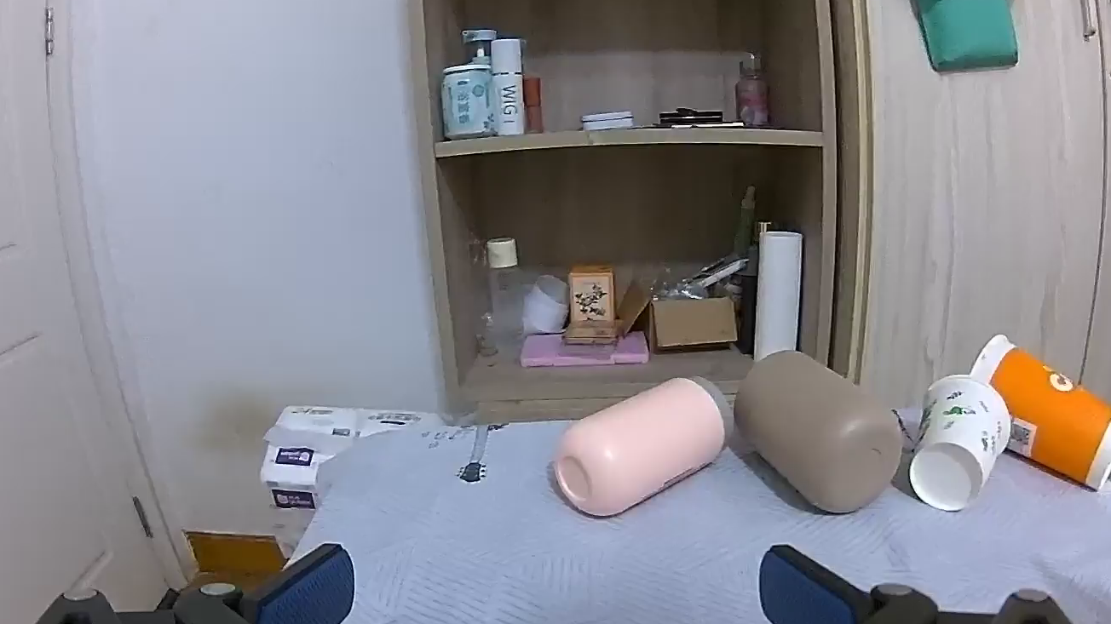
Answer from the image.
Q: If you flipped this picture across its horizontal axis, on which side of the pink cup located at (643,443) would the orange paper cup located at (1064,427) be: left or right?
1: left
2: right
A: 2
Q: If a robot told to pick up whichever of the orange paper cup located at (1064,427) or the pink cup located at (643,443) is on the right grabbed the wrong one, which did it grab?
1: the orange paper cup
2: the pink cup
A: 2
